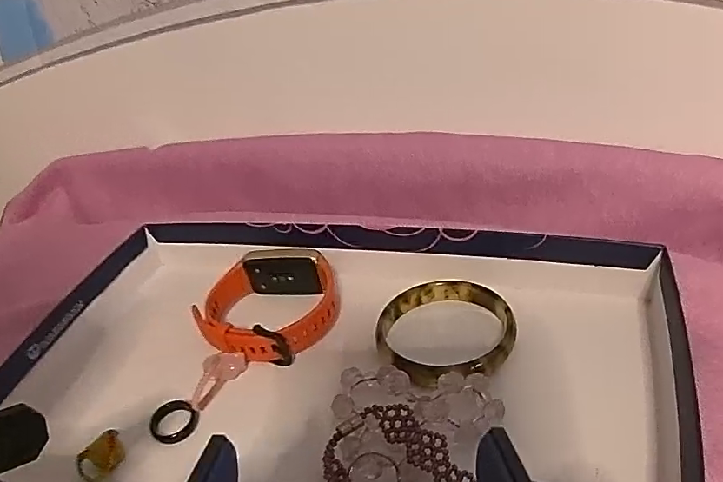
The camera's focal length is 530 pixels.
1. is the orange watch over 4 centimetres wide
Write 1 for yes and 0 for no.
1
